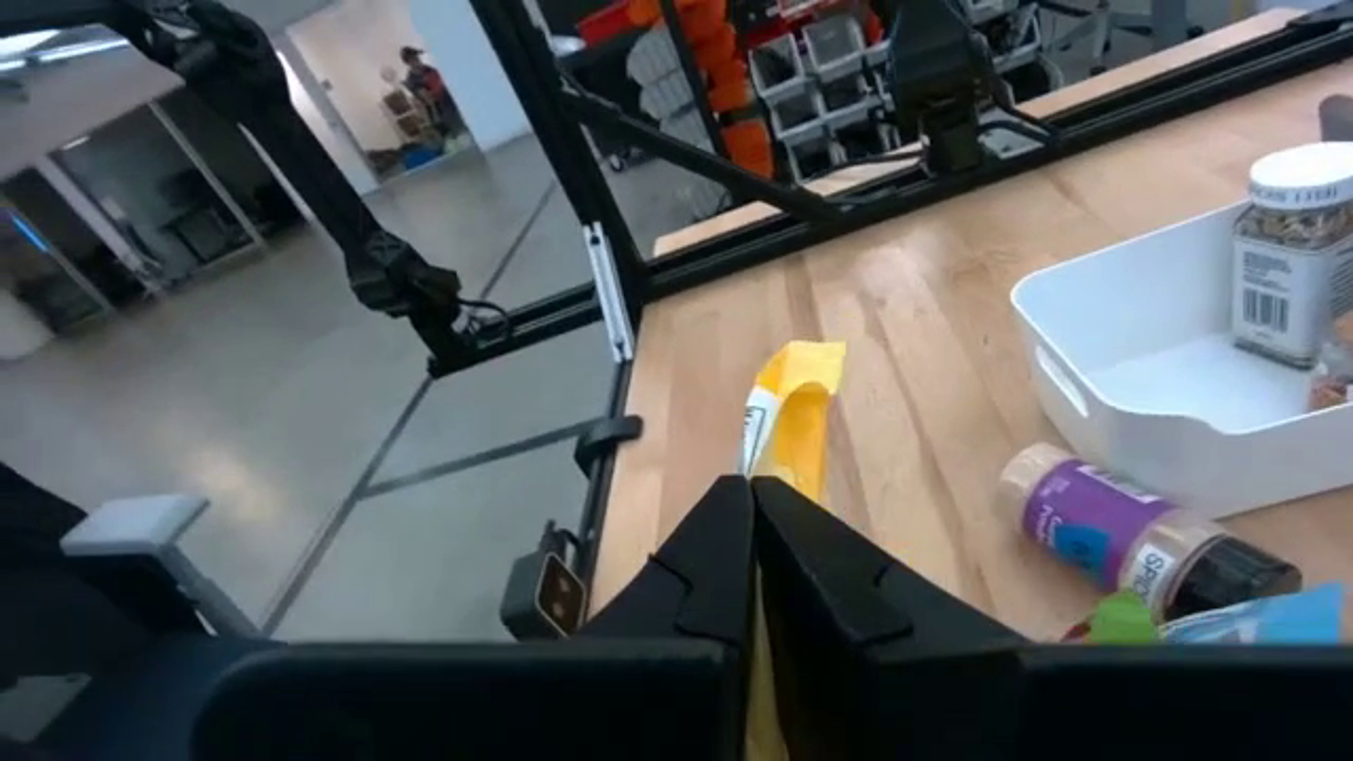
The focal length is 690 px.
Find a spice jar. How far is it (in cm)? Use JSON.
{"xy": [1294, 225], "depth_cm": 32.5}
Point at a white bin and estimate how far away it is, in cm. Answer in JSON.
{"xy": [1168, 425], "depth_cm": 28.5}
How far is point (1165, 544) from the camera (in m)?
0.274
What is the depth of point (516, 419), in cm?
249.4
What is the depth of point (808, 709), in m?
0.074
